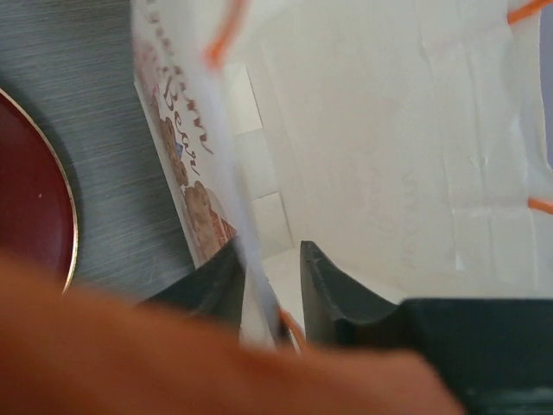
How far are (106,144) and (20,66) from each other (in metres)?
0.089

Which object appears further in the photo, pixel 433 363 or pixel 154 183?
pixel 154 183

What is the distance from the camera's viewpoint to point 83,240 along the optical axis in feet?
1.009

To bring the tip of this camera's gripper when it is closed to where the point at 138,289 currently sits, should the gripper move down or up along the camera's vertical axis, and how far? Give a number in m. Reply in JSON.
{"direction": "down", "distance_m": 0.062}

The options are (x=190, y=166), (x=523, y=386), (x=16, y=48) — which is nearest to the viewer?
(x=523, y=386)

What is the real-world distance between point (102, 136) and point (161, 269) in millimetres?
138

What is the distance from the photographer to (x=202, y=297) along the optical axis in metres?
0.081

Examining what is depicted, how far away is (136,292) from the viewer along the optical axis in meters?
0.330

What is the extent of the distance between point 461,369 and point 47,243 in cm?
34.4

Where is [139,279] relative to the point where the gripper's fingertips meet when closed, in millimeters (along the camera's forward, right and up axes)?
(180, -133, -53)

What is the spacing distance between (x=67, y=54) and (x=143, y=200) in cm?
14.2

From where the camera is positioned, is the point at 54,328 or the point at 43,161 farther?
the point at 43,161

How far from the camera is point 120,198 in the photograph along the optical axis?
0.317 metres

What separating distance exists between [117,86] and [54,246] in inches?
6.12

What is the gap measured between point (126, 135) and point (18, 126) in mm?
82

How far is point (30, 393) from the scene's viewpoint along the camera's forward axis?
0.028 metres

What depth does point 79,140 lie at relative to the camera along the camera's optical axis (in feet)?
0.986

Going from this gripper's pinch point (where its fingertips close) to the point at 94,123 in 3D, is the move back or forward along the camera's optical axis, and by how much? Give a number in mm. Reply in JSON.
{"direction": "forward", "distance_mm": 155}

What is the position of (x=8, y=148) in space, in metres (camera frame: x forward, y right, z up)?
(0.276, -0.223, 0.049)

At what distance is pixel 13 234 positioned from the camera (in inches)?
11.22

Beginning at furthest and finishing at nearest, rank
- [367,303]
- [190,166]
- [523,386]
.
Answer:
[190,166], [367,303], [523,386]

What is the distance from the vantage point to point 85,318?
0.108ft

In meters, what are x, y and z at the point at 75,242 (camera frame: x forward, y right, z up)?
(0.293, -0.177, -0.031)

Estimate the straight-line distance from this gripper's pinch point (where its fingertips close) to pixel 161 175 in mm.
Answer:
217

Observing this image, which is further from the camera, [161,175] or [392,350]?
[161,175]

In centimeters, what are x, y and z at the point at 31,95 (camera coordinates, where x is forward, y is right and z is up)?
(28.4, -20.9, 9.5)

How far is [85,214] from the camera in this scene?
0.307 meters
